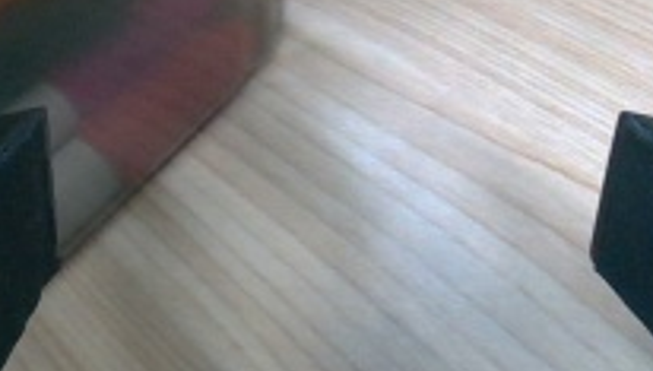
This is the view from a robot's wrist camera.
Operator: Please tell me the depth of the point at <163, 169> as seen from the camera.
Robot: It's about 158 mm away.
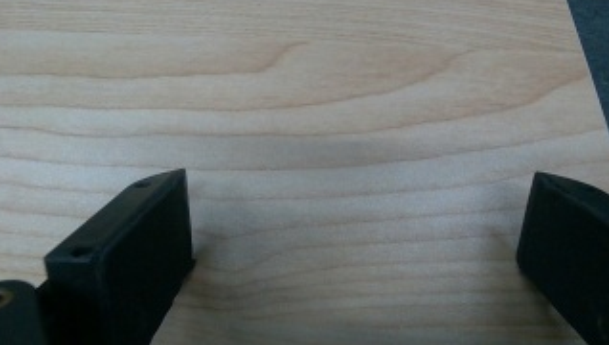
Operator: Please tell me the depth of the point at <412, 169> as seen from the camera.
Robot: It's about 113 mm away.
